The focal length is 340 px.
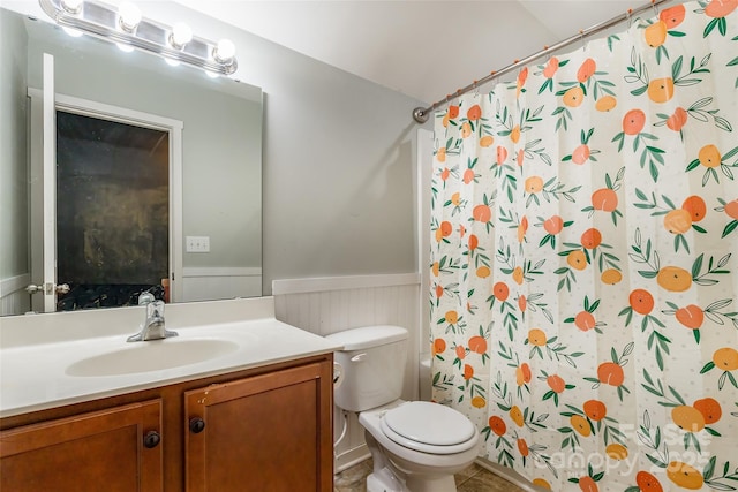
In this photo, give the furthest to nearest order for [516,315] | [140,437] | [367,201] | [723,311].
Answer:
[367,201]
[516,315]
[723,311]
[140,437]

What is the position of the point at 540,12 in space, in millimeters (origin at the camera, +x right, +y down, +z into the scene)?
(978, -1338, 1958)

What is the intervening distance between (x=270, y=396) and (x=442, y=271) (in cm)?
117

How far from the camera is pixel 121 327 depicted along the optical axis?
3.80ft

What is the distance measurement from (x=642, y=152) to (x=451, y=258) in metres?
0.91

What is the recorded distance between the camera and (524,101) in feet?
4.85

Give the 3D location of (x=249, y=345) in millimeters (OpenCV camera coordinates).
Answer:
(-382, 317, 1097)

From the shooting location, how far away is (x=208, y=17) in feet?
4.45

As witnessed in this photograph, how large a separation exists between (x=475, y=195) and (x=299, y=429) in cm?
127

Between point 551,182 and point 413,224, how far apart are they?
0.85m

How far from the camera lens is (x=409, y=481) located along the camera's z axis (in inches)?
54.5

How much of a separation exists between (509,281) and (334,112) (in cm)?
118

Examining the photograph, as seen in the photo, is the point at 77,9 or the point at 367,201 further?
the point at 367,201

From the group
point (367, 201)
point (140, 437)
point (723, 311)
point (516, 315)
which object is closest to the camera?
point (140, 437)

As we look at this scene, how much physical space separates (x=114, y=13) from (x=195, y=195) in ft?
2.08

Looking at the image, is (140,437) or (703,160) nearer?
(140,437)

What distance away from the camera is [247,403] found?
924 mm

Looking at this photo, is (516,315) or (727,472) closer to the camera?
(727,472)

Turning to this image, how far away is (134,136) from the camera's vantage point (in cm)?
123

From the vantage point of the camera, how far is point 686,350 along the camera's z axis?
1.09m

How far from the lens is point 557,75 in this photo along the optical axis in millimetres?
1374

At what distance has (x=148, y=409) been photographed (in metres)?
0.78

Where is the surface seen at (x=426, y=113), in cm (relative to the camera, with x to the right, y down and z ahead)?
(34, -80, 206)
